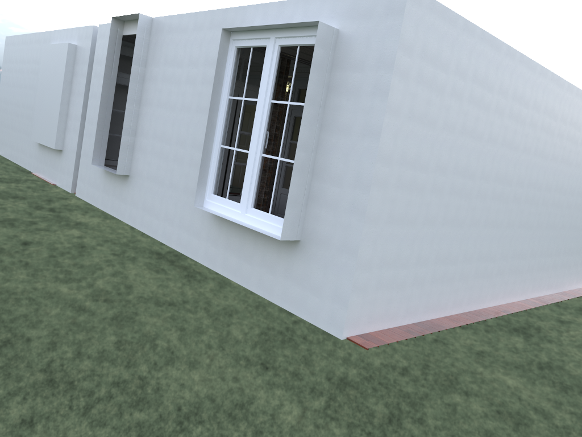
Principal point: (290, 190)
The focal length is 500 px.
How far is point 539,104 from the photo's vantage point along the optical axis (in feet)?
20.2

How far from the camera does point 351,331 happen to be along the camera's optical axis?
14.5ft

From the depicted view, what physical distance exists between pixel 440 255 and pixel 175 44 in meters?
4.34

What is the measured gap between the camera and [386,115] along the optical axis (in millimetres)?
4184

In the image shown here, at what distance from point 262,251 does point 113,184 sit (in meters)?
3.73

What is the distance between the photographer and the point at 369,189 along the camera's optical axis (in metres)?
4.23

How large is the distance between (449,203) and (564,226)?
347 centimetres

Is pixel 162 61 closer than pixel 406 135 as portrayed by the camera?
No

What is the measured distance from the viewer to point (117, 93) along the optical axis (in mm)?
9132

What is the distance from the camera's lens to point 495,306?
6.33 metres

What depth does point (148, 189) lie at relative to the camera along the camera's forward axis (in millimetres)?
7021

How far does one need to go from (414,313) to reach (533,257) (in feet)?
9.32

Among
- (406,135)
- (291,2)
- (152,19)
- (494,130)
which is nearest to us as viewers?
(406,135)

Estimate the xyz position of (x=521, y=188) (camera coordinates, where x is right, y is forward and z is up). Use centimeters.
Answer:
(286, 625, 2)

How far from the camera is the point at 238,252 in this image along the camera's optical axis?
5461 mm

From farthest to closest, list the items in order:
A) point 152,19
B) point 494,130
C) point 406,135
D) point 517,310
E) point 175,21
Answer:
1. point 152,19
2. point 175,21
3. point 517,310
4. point 494,130
5. point 406,135

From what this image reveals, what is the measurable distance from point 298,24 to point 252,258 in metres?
2.39

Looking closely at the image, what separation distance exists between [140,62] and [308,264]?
14.1ft

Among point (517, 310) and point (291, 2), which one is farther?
point (517, 310)

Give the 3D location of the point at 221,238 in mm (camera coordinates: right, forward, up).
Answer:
(-782, 5702, -547)

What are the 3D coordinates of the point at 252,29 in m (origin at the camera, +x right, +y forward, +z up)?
(-0.41, 5.30, 1.69)

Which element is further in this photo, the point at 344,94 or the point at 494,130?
the point at 494,130

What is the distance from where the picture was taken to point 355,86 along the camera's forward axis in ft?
14.5
